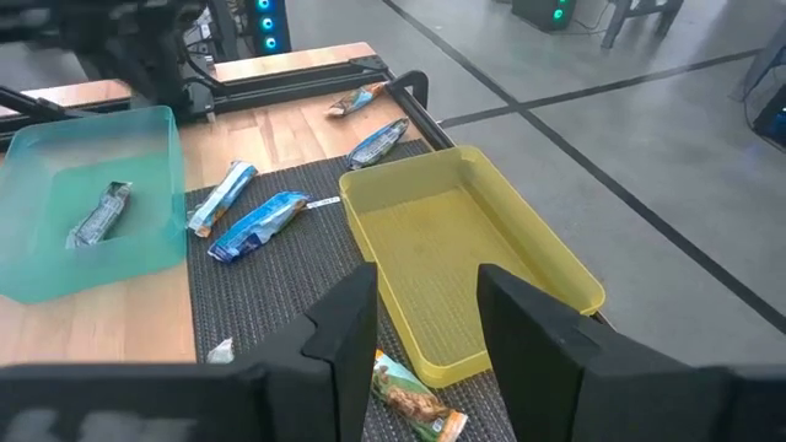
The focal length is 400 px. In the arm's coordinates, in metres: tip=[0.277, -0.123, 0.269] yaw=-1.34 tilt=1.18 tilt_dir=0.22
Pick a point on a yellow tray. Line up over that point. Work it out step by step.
Yellow tray: pixel (440, 216)
Where the gripper would land: below the image
Offset right in the image: about 0.055 m
Offset up in the image: about 0.310 m
Image right, in the arm's axes = (cos(yaw), sin(yaw)) = (cos(-1.34), sin(-1.34)) = (0.229, -0.973)
Image up, in the arm's axes = (-sin(yaw), cos(yaw)) = (0.973, 0.229)
Move = offset right * image right + offset up * image up = 0.055 * (0.229, -0.973) + 0.310 * (0.973, 0.229) = (0.314, 0.017) m
New position = tip + move = (0.277, -0.123) + (0.314, 0.017) = (0.591, -0.106) m
Length of the move = sqrt(0.314^2 + 0.017^2) = 0.314 m
Lined up before the move (within 0.02 m)? 0.314 >= 0.02, so no
